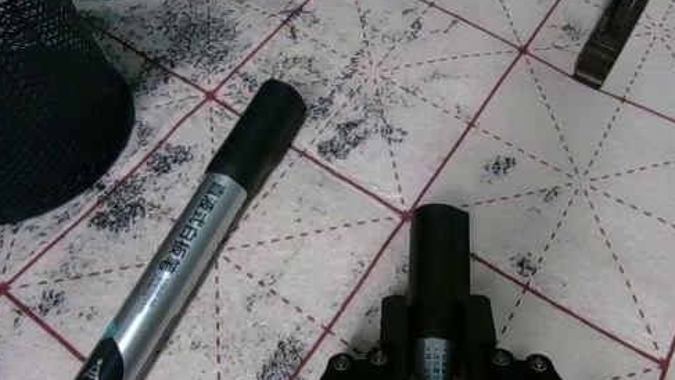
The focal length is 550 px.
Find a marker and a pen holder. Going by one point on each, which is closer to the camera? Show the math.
Marker: pixel (254, 147), depth ≈ 20.1 cm
Pen holder: pixel (50, 106), depth ≈ 17.5 cm
Compare the depths: 17.5 < 20.1
Closer to the camera: pen holder
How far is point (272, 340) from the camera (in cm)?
17.7
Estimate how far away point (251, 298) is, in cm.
18.5
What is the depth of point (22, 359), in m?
0.170
